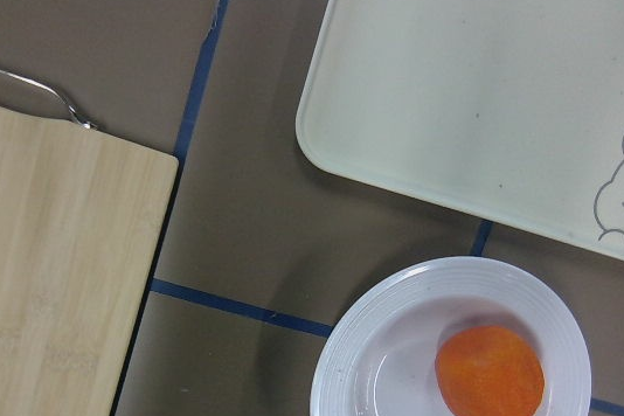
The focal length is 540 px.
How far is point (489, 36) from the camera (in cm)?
40.0
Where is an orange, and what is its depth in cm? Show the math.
Location: (487, 368)
Endpoints: (442, 395), (539, 362)
Size in the image = sqrt((539 - 442)^2 + (395 - 362)^2) = 102 px
Actual size: about 7.2 cm
Depth = focal length * actual size / size in the image = 540 * 7.2 / 102 = 38.1 cm
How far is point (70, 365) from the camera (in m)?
0.40
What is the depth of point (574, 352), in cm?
41.7
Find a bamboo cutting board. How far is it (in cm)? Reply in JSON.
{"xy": [23, 220], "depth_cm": 38.1}
